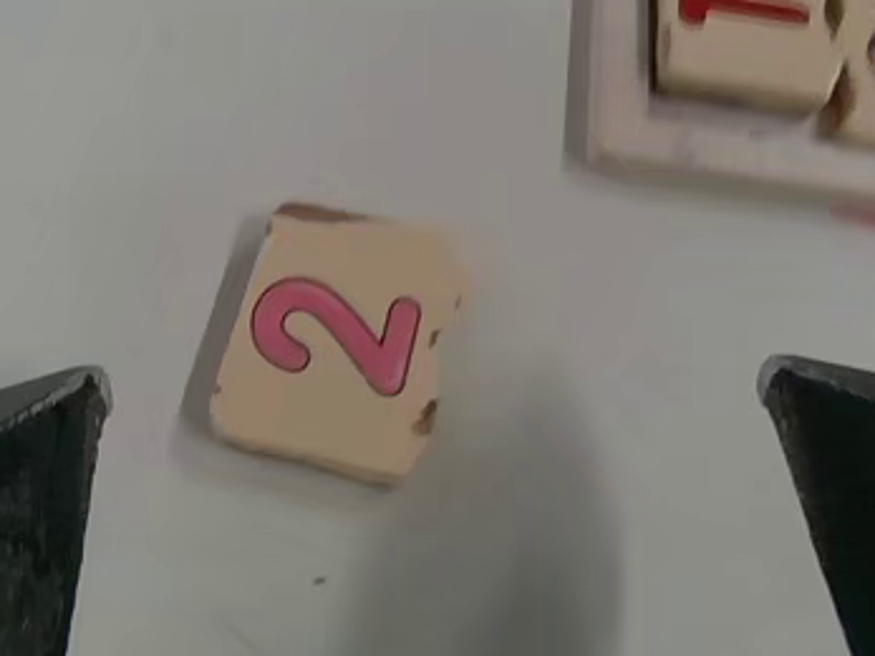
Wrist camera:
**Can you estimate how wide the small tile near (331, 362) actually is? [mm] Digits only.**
26

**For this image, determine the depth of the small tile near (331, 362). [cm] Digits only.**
12.7

